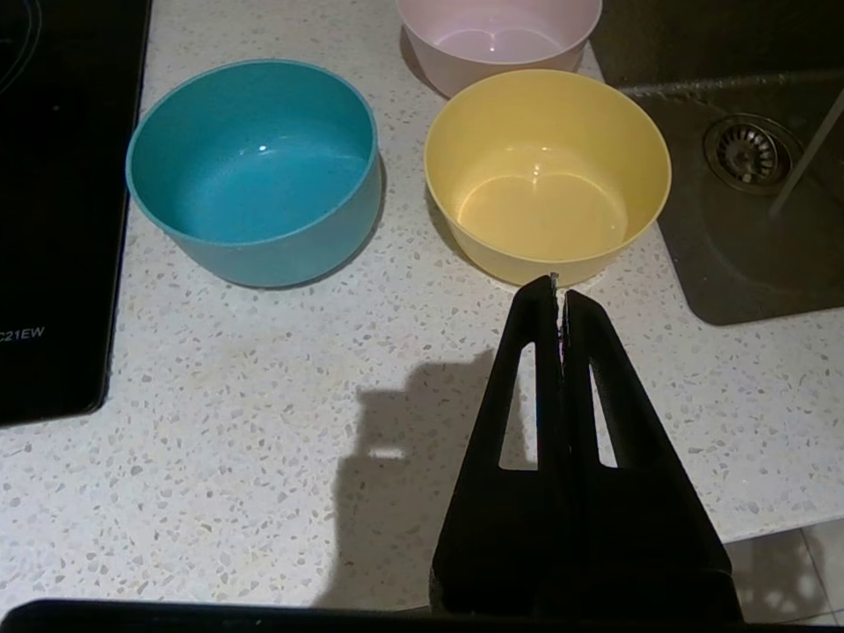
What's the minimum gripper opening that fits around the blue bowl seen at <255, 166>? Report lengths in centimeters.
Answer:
Looks like 11.5 centimeters.
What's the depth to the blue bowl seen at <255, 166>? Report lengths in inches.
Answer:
13.0 inches, roughly.
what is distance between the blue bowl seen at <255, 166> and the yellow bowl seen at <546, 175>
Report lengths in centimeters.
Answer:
Straight line: 16.8 centimeters.
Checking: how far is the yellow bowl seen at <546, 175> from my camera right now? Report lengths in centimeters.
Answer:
Close to 34.0 centimeters.
